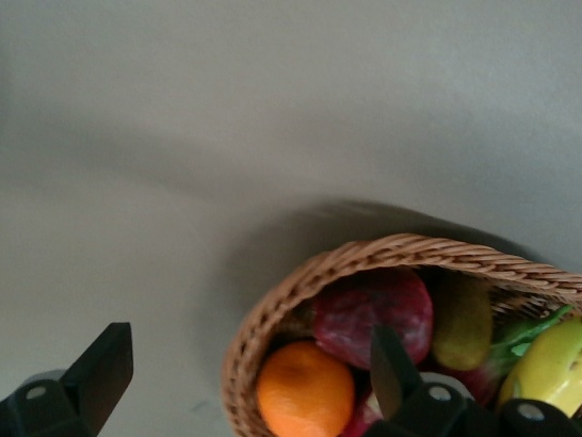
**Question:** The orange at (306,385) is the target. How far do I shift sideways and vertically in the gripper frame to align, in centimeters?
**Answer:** 3.1 cm to the right; 8.6 cm down

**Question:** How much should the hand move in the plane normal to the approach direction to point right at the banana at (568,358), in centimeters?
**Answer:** 19.1 cm to the right; 4.9 cm down

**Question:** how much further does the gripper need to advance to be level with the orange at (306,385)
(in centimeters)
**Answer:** approx. 12.0 cm

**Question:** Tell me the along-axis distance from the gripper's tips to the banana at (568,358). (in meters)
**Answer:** approx. 0.086 m

